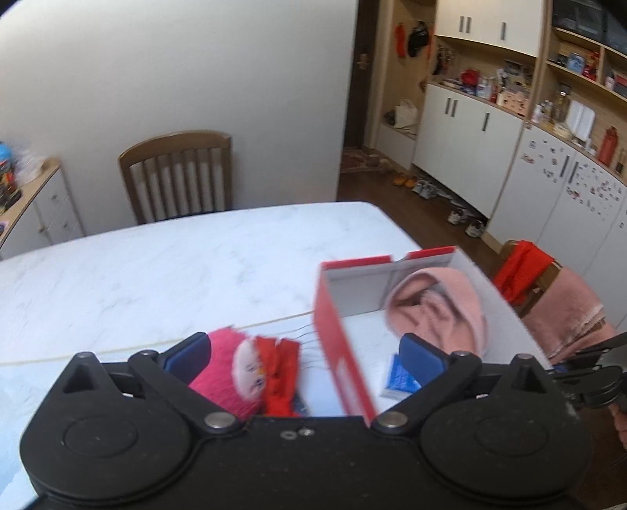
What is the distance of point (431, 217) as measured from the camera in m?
2.038

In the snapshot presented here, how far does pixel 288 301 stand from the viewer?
1.340ft

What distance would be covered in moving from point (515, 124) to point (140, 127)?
2.031 m

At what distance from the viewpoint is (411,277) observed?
0.348 metres

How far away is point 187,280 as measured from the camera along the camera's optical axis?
424 millimetres

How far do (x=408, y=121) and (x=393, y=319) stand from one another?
2584 millimetres

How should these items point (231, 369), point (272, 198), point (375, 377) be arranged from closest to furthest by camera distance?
point (231, 369) → point (375, 377) → point (272, 198)

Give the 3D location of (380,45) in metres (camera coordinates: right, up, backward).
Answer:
(0.706, 2.177, -2.176)

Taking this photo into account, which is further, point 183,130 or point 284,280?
point 183,130

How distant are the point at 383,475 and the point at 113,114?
119.4 centimetres

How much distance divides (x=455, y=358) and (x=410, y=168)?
2671 millimetres

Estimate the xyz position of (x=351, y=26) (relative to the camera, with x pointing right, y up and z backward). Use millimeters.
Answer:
(178, 994, -885)

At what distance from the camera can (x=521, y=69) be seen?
1303mm

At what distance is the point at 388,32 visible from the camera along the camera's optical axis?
6.737 ft

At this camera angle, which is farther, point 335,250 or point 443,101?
point 443,101

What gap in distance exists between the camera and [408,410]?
63mm

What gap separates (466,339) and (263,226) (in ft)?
1.286

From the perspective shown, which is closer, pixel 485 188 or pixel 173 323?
pixel 173 323

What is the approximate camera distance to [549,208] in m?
1.274

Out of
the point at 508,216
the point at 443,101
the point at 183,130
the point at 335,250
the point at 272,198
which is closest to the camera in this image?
the point at 335,250

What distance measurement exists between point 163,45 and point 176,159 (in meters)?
0.456

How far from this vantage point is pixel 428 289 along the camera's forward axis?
13.78 inches

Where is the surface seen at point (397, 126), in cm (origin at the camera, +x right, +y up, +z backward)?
(85.2, 135.6, -246.9)
